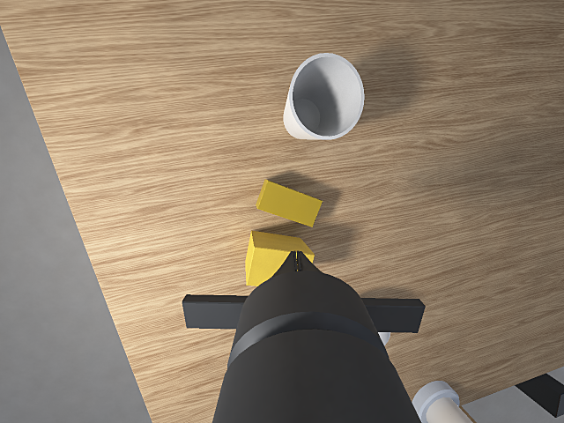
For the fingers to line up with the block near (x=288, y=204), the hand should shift 0.2 in left.
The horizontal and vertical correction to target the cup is 1.4 in right and 5.1 in up.
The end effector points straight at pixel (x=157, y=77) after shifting 5.7 in left and 5.8 in up.
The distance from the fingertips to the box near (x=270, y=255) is 2.6 in.
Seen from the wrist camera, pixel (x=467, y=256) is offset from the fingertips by 11.9 in right.
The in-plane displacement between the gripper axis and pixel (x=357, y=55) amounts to 3.1 in right and 7.2 in up.
